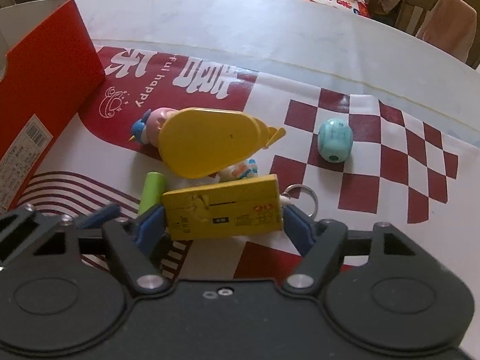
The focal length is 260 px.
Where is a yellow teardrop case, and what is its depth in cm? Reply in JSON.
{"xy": [208, 142], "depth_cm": 17.3}
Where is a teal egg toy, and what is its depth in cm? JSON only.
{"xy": [335, 140], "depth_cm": 18.9}
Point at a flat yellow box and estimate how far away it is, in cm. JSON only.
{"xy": [225, 210], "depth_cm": 14.4}
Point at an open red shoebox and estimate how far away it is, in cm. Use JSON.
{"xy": [27, 94], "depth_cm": 16.9}
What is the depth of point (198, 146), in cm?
17.3
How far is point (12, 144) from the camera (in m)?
0.168
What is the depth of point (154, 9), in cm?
34.7
